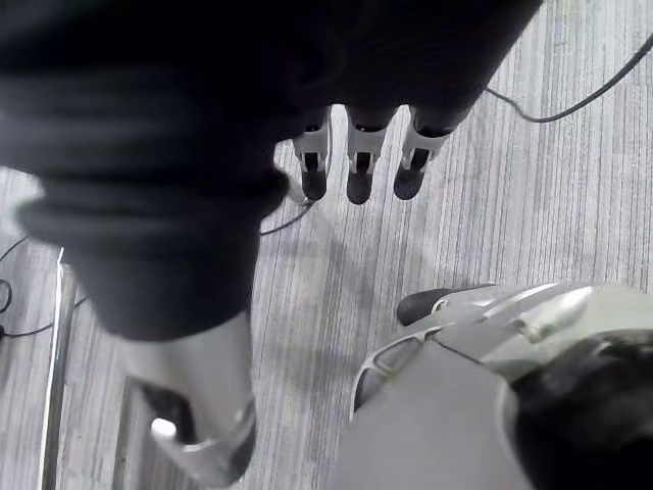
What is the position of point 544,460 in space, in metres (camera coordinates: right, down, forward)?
(0.064, 0.058, 0.087)

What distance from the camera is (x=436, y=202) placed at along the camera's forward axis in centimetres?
60.9

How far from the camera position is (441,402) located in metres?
0.121

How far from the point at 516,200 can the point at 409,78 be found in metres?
0.615

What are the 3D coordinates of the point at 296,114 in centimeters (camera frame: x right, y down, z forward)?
(-0.4, -2.8, 6.0)

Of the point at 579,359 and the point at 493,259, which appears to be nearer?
the point at 579,359

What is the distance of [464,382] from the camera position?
0.121m

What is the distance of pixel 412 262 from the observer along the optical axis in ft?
1.962

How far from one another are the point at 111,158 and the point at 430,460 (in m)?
0.125

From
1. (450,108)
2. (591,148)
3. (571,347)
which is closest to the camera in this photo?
(450,108)

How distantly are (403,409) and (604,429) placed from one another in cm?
6.6

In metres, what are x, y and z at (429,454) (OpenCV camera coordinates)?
(0.038, 0.069, 0.107)

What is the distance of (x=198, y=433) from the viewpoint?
0.110 m

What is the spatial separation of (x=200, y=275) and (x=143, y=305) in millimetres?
15

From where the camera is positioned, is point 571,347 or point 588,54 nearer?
point 571,347

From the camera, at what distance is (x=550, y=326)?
0.127 metres

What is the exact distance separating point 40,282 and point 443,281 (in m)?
0.974

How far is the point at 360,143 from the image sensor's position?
0.456ft

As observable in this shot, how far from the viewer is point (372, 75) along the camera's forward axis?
6.7 centimetres

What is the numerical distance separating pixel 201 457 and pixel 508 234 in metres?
0.609

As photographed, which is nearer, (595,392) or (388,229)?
(595,392)

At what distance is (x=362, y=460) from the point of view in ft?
0.425

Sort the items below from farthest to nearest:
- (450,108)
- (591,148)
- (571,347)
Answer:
(591,148), (571,347), (450,108)
